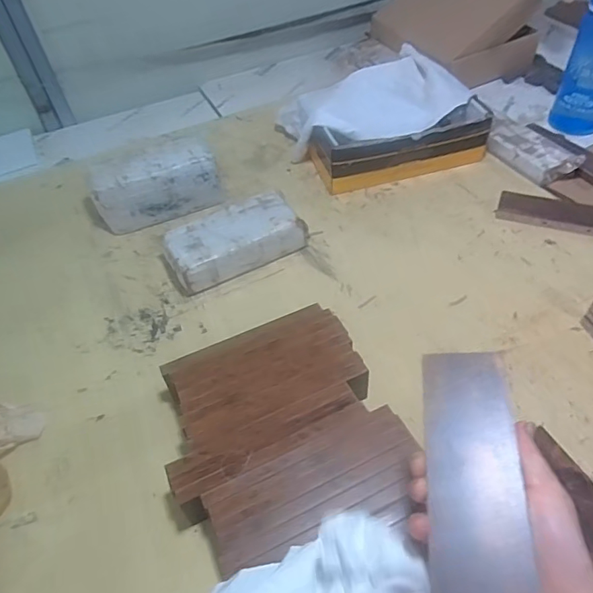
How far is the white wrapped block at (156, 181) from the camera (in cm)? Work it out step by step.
Endpoints: (92, 203), (216, 165)
Physical size: about 22.7 cm
Apparent size = sqrt((216 - 92)^2 + (203 - 165)^2) = 130 px
Focal length: about 480 px
Depth = focal length * physical size / apparent size = 480 * 22.7 / 130 = 83.8 cm
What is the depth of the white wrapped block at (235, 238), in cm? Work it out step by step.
Endpoints: (171, 267), (296, 214)
Physical size: about 21.5 cm
Apparent size = sqrt((296 - 171)^2 + (267 - 214)^2) = 136 px
Depth = focal length * physical size / apparent size = 480 * 21.5 / 136 = 75.9 cm
